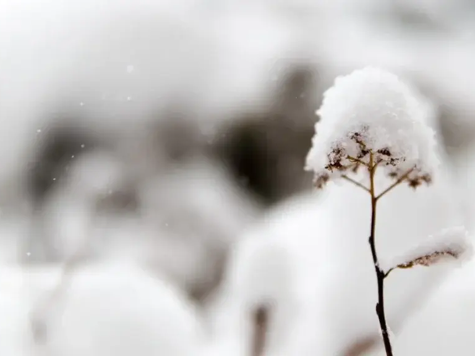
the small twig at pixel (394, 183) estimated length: 2 cm.
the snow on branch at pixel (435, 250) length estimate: 3 cm.
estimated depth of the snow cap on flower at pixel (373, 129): 31 cm.
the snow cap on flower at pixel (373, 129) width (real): 5 cm.
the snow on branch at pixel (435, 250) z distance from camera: 29 cm.
